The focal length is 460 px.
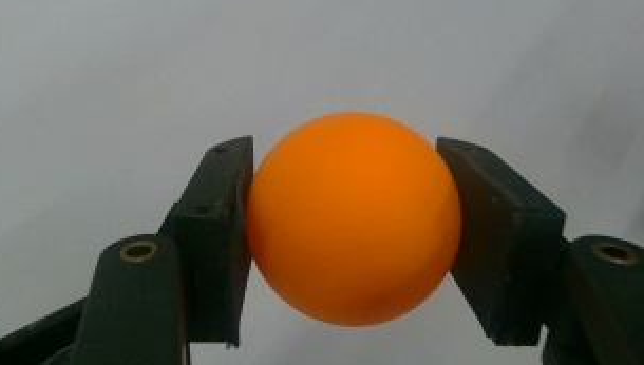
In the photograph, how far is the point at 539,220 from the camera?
74mm

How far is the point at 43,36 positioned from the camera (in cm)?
21.5

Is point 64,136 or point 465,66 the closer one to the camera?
point 64,136

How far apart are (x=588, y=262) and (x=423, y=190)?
0.027 metres

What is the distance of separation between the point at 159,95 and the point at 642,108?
272 millimetres

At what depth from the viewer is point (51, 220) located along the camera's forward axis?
17.8 cm

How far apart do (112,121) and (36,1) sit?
8.6 centimetres

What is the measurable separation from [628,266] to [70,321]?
8.3 cm

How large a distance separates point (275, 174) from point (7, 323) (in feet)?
0.459

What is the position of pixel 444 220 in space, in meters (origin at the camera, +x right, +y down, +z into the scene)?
(0.022, 0.007, 0.083)

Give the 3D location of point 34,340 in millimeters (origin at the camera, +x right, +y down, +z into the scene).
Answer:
(-41, 23, 64)

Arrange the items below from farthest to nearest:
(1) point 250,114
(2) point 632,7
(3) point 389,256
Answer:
(2) point 632,7 > (1) point 250,114 > (3) point 389,256

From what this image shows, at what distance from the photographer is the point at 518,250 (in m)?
0.076

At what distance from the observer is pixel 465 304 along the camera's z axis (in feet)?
0.654

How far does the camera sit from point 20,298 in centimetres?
16.4

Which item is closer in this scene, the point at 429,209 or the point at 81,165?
the point at 429,209

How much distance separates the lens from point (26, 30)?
21.4 centimetres

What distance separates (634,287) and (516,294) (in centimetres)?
1.7

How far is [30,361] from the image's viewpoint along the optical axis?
63mm

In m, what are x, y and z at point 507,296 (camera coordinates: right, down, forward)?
(0.031, 0.019, 0.079)

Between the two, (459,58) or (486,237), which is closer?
(486,237)

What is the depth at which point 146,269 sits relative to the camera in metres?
0.067

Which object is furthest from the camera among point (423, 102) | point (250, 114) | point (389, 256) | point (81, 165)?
point (423, 102)
